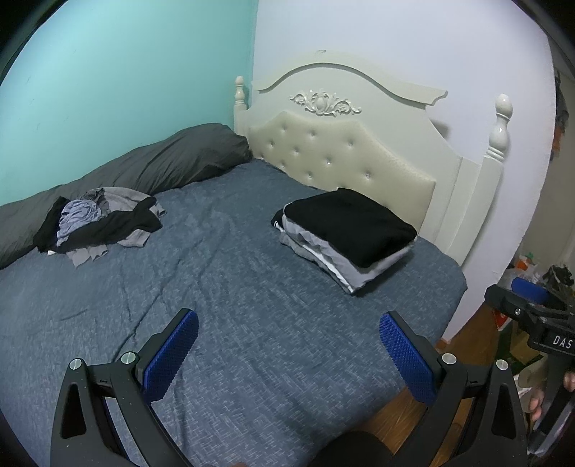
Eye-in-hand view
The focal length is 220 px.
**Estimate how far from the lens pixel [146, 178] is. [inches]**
Pixel [146, 178] sits about 33.8 in away.

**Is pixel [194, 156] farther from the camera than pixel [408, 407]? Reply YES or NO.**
YES

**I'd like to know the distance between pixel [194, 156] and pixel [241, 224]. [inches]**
That's roughly 20.5 in.

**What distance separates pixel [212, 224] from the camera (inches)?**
About 30.0 in from the camera.

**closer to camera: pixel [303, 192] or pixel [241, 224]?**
That's pixel [241, 224].

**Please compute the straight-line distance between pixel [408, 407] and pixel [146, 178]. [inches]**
It comes to 63.0 in.

